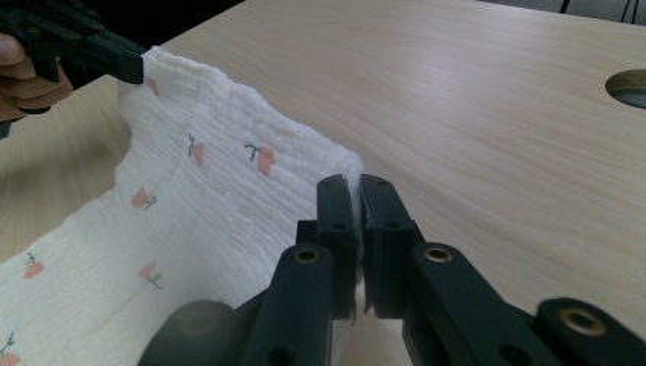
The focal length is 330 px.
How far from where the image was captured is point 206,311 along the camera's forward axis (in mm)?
57

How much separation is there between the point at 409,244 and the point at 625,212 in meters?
0.180

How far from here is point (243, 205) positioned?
201mm

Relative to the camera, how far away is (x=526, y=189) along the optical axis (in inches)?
8.03

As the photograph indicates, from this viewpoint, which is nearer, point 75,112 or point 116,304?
point 116,304

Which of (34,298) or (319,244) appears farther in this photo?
(34,298)

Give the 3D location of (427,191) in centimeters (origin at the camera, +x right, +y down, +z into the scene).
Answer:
(7.1, 0.5, 22.1)

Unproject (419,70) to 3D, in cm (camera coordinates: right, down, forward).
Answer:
(9.3, -10.7, 31.2)

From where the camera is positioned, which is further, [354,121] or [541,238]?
[354,121]

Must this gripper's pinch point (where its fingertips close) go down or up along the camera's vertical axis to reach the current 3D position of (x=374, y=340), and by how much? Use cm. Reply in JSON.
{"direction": "down", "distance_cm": 7.2}

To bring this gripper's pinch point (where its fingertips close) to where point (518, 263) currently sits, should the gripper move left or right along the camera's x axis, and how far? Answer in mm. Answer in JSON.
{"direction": "right", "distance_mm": 97}

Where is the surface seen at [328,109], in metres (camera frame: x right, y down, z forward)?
(0.006, -0.069, 0.306)

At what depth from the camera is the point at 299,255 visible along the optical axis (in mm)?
71

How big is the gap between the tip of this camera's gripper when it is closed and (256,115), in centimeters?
8.8

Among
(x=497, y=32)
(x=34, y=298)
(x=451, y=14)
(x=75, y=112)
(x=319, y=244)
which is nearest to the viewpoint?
(x=319, y=244)

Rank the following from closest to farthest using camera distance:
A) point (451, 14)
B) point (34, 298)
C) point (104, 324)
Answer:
1. point (104, 324)
2. point (34, 298)
3. point (451, 14)

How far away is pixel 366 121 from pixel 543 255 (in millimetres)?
162

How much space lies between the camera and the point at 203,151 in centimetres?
22.6

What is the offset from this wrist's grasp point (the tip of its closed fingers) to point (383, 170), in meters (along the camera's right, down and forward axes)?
(0.036, -0.018, 0.129)

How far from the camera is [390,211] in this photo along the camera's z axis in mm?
84

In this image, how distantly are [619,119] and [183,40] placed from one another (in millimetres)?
536

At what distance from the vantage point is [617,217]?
0.180 metres

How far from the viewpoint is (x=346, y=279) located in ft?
0.257

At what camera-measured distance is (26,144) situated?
402 millimetres

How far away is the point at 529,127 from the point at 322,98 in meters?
0.176

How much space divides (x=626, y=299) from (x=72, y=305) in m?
0.319

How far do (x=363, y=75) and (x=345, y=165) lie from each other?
0.240 meters
